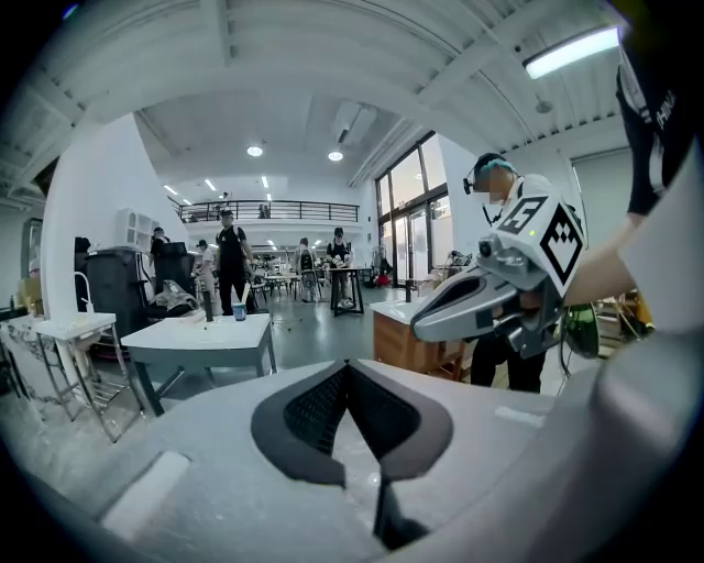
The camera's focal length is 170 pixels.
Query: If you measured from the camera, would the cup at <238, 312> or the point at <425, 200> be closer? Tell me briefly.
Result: Pretty sure it's the cup at <238, 312>.
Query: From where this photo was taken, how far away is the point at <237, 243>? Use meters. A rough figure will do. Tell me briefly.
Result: Approximately 2.1m.
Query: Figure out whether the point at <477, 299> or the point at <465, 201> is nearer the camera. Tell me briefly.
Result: The point at <477, 299> is closer to the camera.
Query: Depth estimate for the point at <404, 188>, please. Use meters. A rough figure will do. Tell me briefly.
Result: 4.7m.
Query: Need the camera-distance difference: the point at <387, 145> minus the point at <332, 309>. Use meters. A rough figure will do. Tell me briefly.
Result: Something like 1.3m.
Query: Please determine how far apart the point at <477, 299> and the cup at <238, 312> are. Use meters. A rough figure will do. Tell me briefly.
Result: My estimate is 1.0m.
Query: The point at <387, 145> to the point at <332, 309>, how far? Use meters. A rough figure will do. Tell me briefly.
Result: Close to 5.0m.
